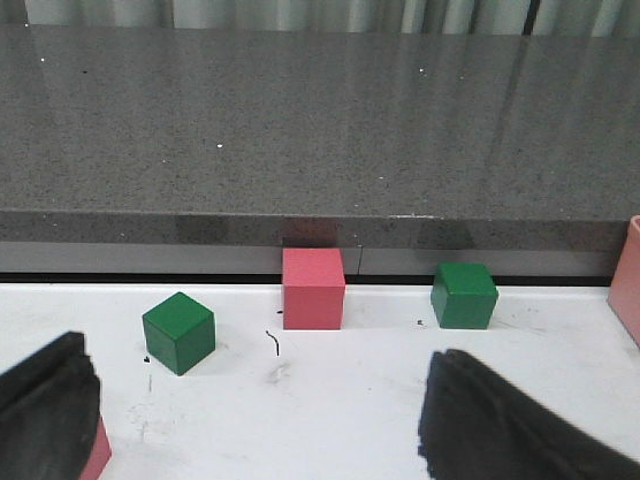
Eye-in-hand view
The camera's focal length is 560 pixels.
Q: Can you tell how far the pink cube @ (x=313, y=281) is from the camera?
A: Approx. 543mm
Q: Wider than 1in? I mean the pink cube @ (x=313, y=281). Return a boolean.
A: True
